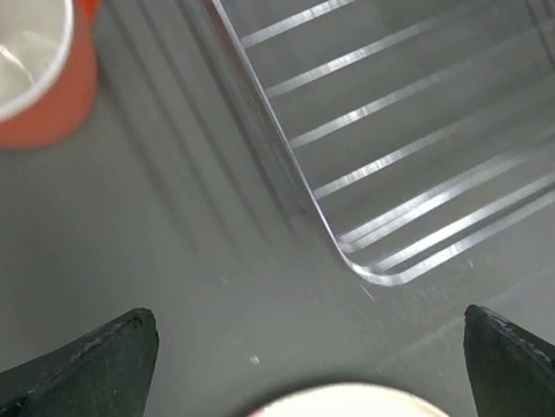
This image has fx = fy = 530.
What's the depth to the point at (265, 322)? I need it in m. It's roughly 0.306 meters from the lens.
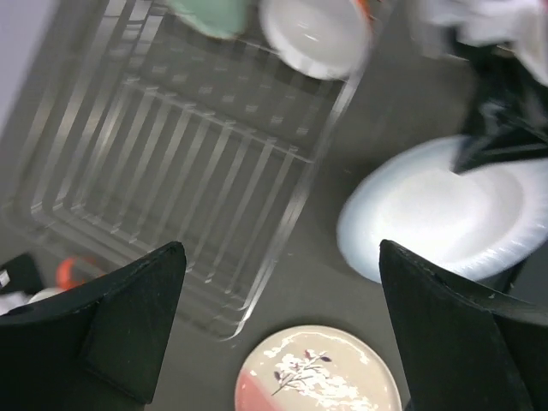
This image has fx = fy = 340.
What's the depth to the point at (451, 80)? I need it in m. It's roughly 0.409 meters from the lens.
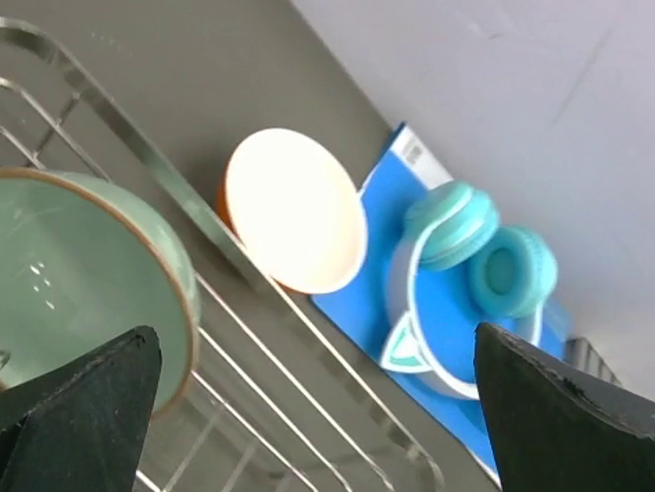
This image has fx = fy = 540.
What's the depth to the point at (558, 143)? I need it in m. It's roughly 0.554 meters from the lens.
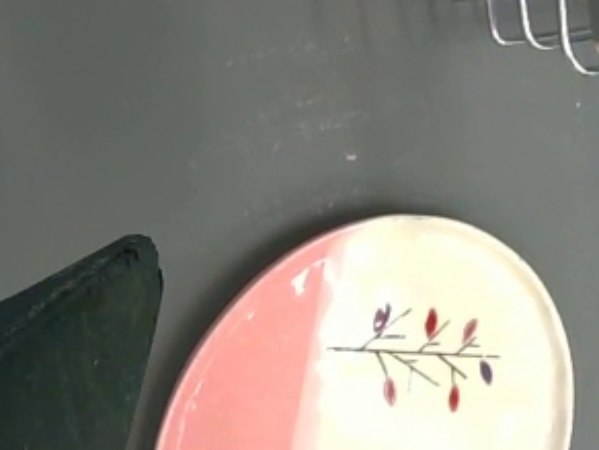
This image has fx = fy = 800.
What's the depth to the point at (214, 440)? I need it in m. It's roughly 0.321 meters from the lens.
